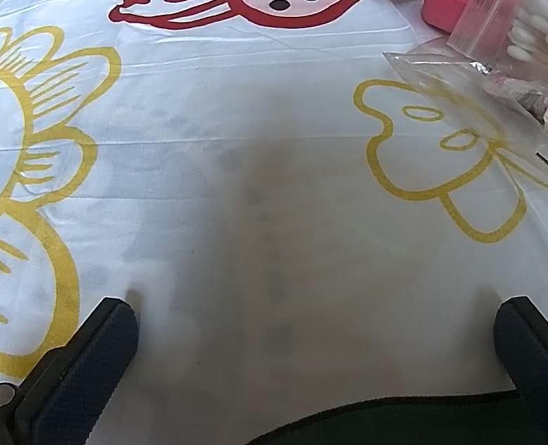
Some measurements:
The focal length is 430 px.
What's the distance to the point at 180,177 from the camera position (mm)? 144 millimetres.
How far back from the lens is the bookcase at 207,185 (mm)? Not in this picture.
